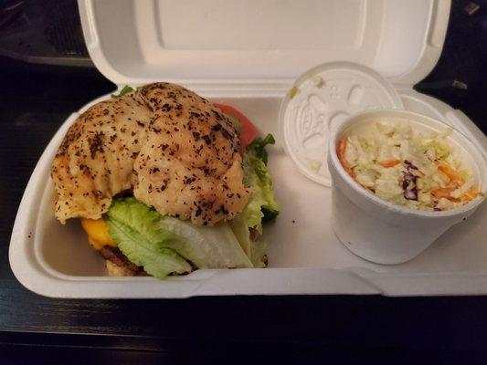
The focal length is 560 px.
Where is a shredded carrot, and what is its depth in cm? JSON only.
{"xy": [343, 157], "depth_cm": 28.0}
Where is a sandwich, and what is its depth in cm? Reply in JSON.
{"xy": [166, 183], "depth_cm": 25.8}
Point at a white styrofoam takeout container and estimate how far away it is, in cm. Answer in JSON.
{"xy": [386, 217], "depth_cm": 25.8}
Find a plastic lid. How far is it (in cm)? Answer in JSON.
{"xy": [328, 110], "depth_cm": 34.0}
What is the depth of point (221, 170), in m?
0.270
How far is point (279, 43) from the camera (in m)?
0.362
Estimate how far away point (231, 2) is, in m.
0.354
